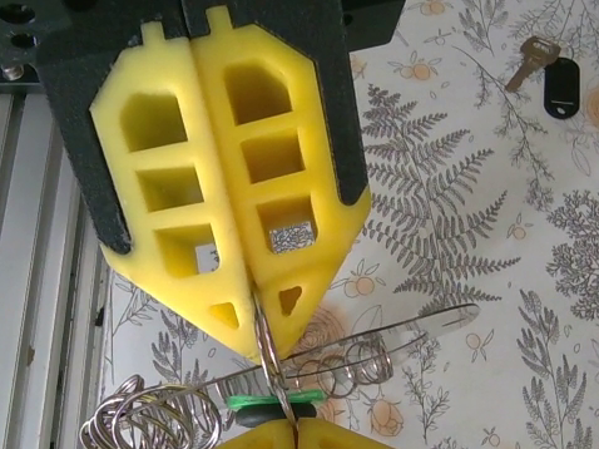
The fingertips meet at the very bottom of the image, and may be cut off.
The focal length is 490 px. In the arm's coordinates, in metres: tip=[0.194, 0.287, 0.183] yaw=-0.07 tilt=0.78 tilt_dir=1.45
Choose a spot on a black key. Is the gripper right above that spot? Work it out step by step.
Black key: pixel (560, 83)
Where the gripper would land: (279, 435)
Offset right in the picture ≈ 0.190 m
Offset up in the picture ≈ 0.216 m
Picture right, in the arm's axes = (cos(yaw), sin(yaw)) = (cos(-0.07), sin(-0.07)) = (0.998, -0.070)
Picture up, in the arm's axes = (-sin(yaw), cos(yaw)) = (0.070, 0.998)
Move = offset right × picture right + offset up × picture up = 0.190 × (0.998, -0.070) + 0.216 × (0.070, 0.998) = (0.205, 0.202) m
New position = tip + move = (0.194, 0.287) + (0.205, 0.202) = (0.399, 0.489) m
Distance to move = √(0.205² + 0.202²) = 0.288 m
Lined up (within 0.02 m)? 0.288 ≥ 0.02, so no
